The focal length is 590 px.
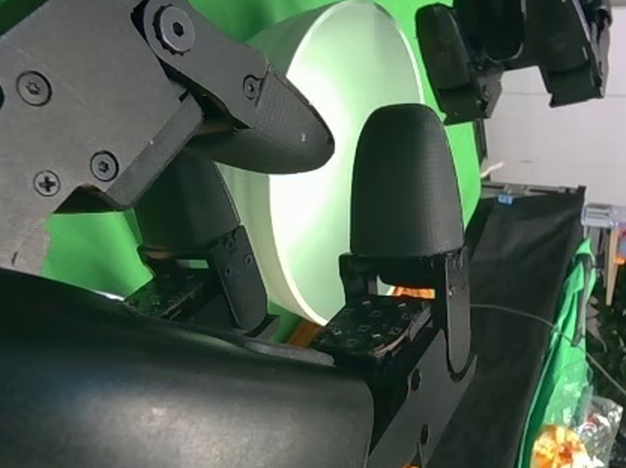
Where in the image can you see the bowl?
(331, 122)

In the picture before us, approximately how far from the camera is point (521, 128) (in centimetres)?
269.2

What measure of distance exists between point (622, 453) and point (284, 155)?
1247 millimetres

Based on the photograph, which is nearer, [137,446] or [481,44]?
[137,446]

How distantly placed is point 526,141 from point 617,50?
60.9 centimetres

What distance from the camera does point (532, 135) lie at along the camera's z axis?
268.8 centimetres

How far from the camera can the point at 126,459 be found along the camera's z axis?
66 mm

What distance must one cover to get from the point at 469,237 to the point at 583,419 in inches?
17.91

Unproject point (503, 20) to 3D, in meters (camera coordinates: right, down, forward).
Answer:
(0.101, -0.114, 0.303)

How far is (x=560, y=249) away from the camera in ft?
3.799

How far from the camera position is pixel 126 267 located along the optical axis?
32.3cm

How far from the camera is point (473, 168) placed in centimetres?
81.1

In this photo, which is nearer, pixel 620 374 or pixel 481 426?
pixel 481 426

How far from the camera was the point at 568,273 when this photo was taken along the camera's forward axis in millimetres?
1130

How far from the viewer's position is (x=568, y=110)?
2509 millimetres

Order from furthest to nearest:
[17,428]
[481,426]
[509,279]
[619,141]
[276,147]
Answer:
1. [619,141]
2. [509,279]
3. [481,426]
4. [276,147]
5. [17,428]

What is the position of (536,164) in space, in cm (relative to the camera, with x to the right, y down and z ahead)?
(110.3, -34.6, 278.1)
